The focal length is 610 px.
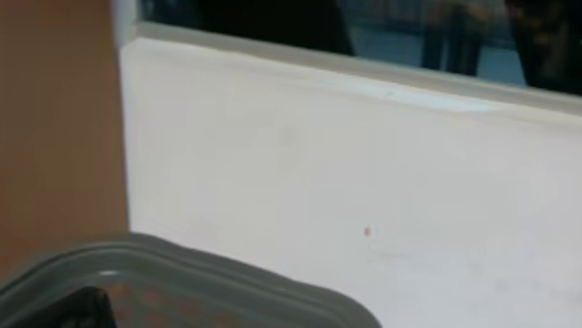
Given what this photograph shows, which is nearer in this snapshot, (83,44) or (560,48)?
(560,48)

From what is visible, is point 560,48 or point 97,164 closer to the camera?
point 560,48

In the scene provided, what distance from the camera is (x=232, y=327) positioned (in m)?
0.529

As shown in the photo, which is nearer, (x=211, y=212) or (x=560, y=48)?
(x=560, y=48)

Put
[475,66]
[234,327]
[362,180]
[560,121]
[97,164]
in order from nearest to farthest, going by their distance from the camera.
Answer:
[234,327] < [560,121] < [475,66] < [362,180] < [97,164]

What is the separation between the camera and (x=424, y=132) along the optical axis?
0.696m

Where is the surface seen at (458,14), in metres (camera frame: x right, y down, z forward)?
(0.190, -0.170, 0.667)

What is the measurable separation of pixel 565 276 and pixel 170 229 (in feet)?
1.738

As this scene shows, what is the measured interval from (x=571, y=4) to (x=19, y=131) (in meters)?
0.608

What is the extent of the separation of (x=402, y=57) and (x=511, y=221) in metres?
0.232

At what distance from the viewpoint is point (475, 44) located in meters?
0.672

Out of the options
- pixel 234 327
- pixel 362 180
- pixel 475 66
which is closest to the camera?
pixel 234 327

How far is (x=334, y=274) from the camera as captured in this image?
0.819 meters

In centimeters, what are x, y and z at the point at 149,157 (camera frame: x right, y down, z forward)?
(-18.4, -1.1, 86.8)

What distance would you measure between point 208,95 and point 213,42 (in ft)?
0.220

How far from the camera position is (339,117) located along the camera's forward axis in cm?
73.3

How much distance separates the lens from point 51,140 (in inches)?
29.49

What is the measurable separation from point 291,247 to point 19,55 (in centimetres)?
38.7

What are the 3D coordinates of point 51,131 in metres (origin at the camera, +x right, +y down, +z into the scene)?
(-0.264, -0.040, 0.746)

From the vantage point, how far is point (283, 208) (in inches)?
32.02

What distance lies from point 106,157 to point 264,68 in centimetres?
24.7

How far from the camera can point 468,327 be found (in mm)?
768

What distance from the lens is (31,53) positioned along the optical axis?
27.21 inches
